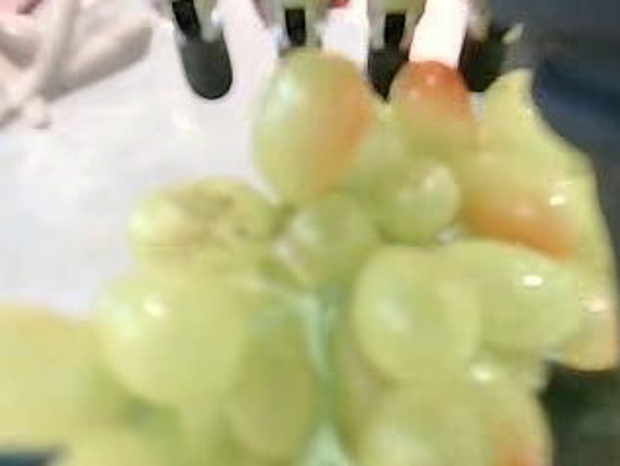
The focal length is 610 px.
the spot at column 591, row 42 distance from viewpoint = 5 cm.
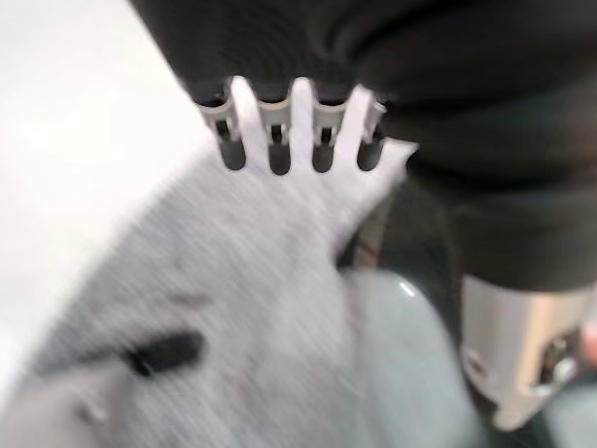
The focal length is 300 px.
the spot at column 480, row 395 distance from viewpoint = 7 cm.
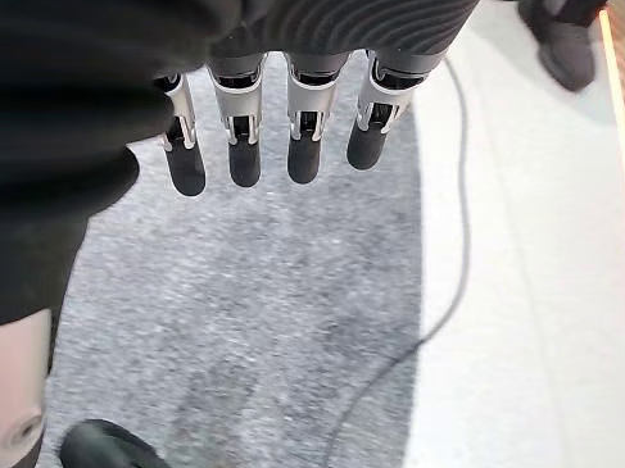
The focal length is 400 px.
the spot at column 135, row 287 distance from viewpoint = 51 cm.
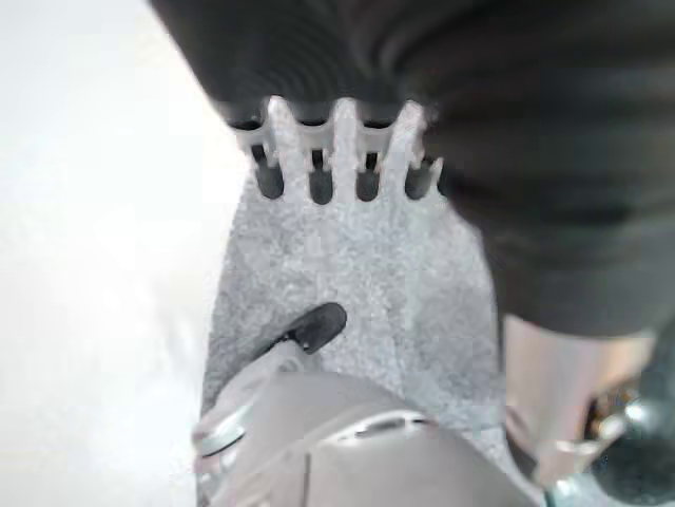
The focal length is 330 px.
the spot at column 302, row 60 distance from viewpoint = 7 cm.
